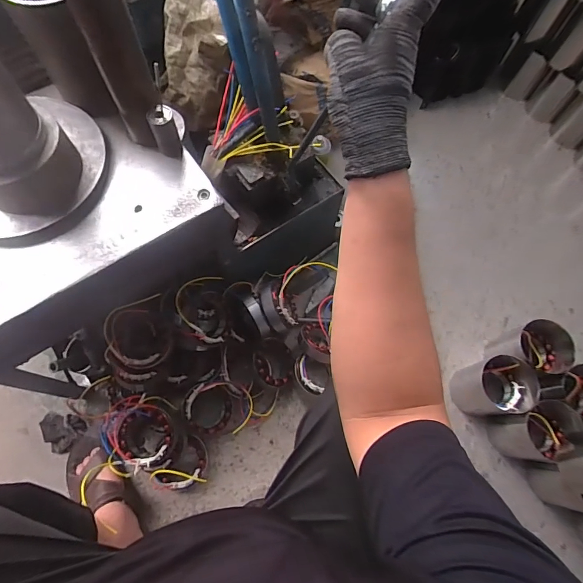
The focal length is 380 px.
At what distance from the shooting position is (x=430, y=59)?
4.232 feet

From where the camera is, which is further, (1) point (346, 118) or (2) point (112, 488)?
(2) point (112, 488)

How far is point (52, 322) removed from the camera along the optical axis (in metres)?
0.639

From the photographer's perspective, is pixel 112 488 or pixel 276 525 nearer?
pixel 276 525

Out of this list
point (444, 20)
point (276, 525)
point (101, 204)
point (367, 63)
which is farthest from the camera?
point (444, 20)

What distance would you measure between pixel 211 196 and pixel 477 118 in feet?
3.629

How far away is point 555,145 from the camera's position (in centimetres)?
124.3

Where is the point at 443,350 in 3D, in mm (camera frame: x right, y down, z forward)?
(405, 157, 1015)

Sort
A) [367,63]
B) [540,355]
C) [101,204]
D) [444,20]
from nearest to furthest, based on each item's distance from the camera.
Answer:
[367,63] → [101,204] → [540,355] → [444,20]

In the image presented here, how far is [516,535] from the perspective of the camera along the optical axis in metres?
0.258

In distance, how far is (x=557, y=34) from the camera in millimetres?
1121

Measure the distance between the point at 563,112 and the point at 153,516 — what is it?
1625 mm

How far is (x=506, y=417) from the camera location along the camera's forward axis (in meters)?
0.821

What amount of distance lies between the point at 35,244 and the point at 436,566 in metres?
0.620

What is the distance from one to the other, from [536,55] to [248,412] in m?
1.390

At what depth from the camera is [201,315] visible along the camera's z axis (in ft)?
2.682

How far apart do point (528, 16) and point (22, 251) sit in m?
1.501

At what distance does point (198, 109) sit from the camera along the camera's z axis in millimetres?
751

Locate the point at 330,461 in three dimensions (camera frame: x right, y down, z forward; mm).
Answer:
(47, 207, 464)

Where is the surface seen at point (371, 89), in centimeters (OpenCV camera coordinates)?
(6.1, -15.5, 29.2)

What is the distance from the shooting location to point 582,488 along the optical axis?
72.7cm

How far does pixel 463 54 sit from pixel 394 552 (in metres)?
1.421

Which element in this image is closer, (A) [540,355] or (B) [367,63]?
(B) [367,63]
